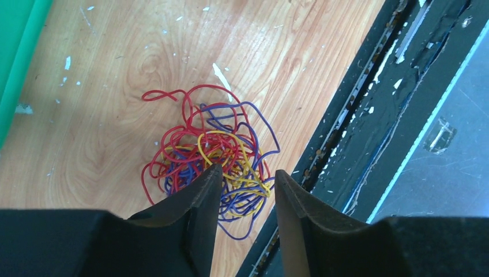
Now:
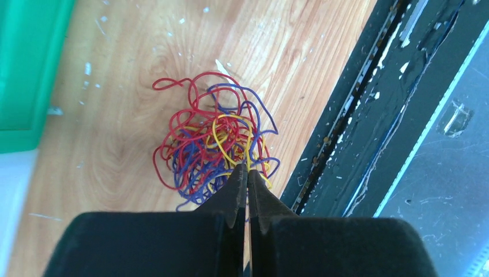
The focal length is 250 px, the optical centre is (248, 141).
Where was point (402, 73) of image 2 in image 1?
[395, 88]
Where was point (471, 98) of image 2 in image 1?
[455, 117]
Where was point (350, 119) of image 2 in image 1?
[344, 132]
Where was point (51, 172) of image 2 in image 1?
[13, 179]
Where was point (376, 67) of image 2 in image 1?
[372, 82]
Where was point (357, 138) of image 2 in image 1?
[350, 152]
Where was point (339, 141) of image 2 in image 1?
[332, 155]
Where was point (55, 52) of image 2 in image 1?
[29, 41]
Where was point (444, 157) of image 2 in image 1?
[429, 173]
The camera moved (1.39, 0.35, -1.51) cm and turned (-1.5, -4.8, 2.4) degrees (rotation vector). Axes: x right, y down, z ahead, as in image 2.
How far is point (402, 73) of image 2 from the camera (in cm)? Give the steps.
Match in image 1: (395, 88)
Lens distortion: small
With the camera's turn undone = (395, 88) rotated by (1.5, 4.8, -2.4) degrees = (423, 71)
Shift in x = 423 - 402 = 21 px
Pixels from centre = 423 - 248 = 175 px
Depth = (focal length · move right - pixels from centre · move ahead) / shift = (250 · 1.39 - 175 · (-1.51)) / 21 = (347.5 - (-264.25)) / 21 = 611.75 / 21 = 29.1 cm
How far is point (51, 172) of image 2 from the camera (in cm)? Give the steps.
Match in image 1: (13, 179)
Lens distortion: small
With the camera's turn undone = (13, 179) rotated by (1.5, 4.8, -2.4) degrees = (52, 179)
Shift in y = 179 - 172 = 7 px, too small to triangulate
Depth by eye ≈ 20.0 cm
